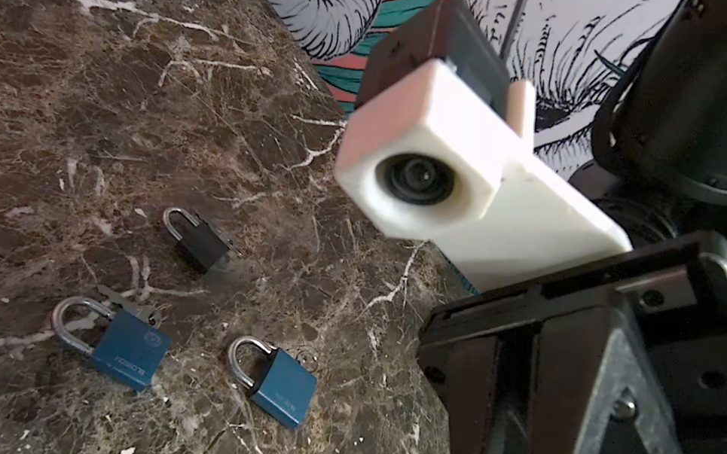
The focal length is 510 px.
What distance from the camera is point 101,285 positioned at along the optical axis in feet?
1.086

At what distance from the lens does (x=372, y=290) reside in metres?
0.523

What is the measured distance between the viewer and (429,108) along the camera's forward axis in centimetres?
11.1

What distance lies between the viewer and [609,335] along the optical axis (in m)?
0.123

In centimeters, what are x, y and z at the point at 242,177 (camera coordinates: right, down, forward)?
(-10.8, -3.9, 47.9)

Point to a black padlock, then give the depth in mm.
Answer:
[204,241], 396 mm

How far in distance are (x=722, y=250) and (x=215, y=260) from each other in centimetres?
33.3

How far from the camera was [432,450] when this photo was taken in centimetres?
45.5

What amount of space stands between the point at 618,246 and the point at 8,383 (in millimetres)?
294

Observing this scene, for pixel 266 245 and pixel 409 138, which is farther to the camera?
pixel 266 245

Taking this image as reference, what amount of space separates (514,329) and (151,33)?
0.465 m

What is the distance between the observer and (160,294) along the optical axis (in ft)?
1.172

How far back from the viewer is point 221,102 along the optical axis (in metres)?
0.518

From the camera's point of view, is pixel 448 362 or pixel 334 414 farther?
pixel 334 414

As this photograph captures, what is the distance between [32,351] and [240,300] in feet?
0.476

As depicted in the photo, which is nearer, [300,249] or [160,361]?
[160,361]

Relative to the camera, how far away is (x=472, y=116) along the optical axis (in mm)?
118

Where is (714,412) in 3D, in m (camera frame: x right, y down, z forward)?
(0.101, 0.050, 0.134)
